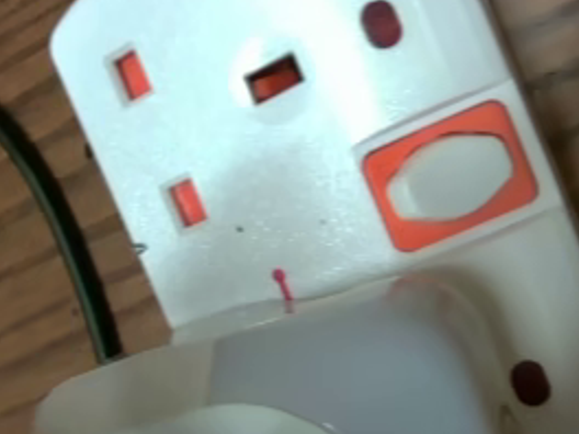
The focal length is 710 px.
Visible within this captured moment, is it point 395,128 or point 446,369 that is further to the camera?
point 395,128

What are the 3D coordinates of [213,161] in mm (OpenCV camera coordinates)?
(-12, -9, 111)

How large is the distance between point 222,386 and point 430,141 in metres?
0.045

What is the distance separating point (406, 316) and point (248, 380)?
0.019 m

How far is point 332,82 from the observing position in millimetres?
103

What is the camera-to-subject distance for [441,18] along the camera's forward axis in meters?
0.100

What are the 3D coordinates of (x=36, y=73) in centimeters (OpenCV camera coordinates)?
(-5.4, -3.0, 15.2)

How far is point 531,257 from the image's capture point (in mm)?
101

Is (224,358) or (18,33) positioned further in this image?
(18,33)

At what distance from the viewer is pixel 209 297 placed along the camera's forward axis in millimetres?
115

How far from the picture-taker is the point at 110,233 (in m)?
0.152

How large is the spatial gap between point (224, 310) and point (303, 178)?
0.026 metres

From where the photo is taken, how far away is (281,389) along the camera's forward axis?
3.05 inches

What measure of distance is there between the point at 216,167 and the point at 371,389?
0.049 m

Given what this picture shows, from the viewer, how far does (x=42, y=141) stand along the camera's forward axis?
0.154 m

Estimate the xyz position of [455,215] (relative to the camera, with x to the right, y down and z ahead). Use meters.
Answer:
(0.023, 0.000, 0.101)

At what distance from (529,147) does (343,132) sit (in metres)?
0.026

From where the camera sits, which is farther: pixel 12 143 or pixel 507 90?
pixel 12 143

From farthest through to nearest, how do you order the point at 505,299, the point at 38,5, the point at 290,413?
the point at 38,5 → the point at 505,299 → the point at 290,413

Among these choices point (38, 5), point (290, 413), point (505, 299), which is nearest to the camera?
point (290, 413)

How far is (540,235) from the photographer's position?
101 millimetres

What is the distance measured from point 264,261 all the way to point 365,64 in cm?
3.3

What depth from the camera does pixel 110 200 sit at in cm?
15.1
